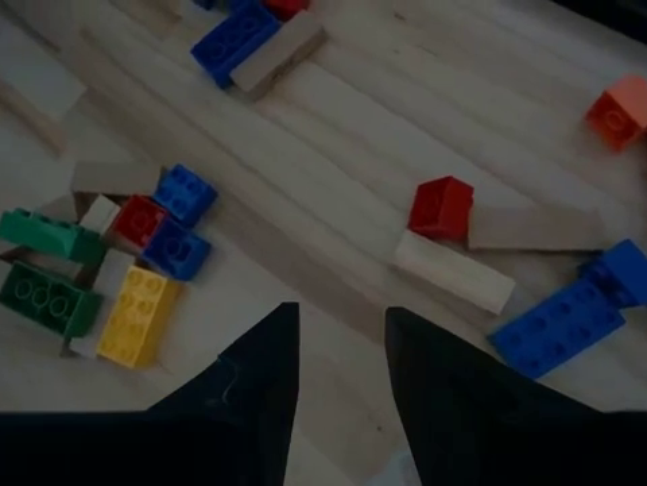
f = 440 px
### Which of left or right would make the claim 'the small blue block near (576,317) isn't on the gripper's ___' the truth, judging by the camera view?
Left

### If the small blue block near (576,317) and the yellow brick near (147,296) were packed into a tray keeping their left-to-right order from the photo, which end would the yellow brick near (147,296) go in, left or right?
Left

